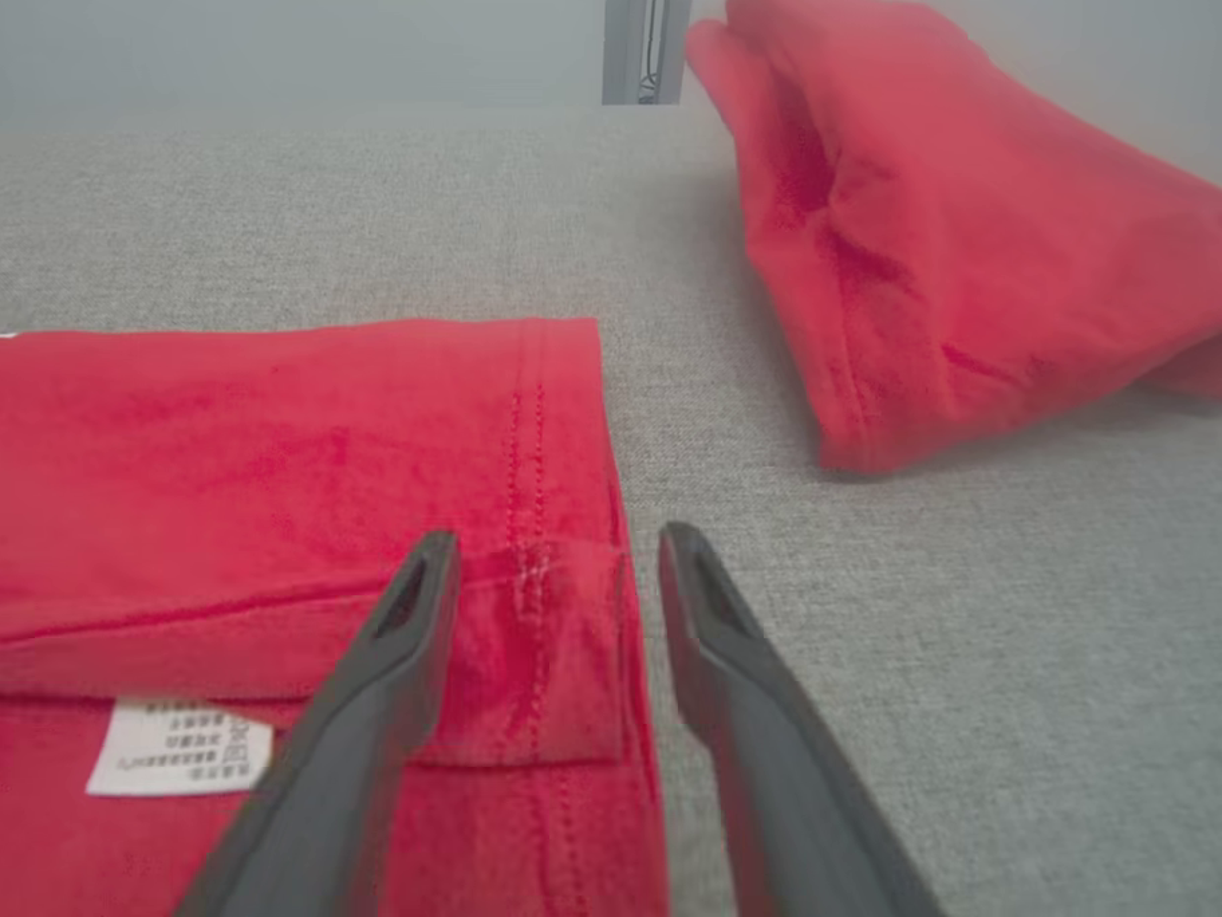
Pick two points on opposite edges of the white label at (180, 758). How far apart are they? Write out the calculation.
Physical span: about 1.3 cm
Edge pixels: (180, 705), (180, 795)
Span in pixels = 795 - 705 = 90 px
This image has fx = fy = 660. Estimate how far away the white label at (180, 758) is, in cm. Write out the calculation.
Distance from the camera = focal length * physical span / span in pixels = 660 * 1.3 / 90 = 9.5 cm
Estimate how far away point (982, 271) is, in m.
0.138
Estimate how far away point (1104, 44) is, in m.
0.506
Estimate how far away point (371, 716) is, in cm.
7.4
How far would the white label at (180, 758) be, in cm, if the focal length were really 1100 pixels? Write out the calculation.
Distance from the camera = focal length * physical span / span in pixels = 1100 * 1.3 / 90 = 15.9 cm
